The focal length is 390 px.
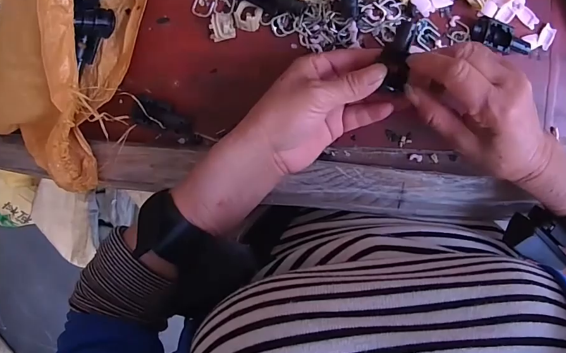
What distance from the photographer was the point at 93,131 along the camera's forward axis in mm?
326

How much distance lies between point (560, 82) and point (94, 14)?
1.418 ft

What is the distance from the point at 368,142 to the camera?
326 millimetres

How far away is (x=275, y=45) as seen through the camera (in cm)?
31.4

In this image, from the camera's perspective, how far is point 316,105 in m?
0.252

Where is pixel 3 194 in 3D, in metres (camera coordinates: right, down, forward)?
(-0.870, 0.077, 0.980)

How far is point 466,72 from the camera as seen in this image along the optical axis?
0.647ft

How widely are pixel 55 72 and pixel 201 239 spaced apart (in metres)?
0.166

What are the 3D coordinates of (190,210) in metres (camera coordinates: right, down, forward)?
(-0.064, 0.024, 0.266)

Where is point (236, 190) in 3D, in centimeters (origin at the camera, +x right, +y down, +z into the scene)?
(-3.2, 1.0, 26.9)

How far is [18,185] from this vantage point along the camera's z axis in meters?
0.983

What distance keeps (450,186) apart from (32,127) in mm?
386

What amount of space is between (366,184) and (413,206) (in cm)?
4.6

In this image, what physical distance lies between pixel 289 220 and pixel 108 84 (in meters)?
0.208

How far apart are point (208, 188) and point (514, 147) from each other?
203 millimetres

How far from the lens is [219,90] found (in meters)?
0.329

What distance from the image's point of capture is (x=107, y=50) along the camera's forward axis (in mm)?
323

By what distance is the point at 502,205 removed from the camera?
0.315 meters
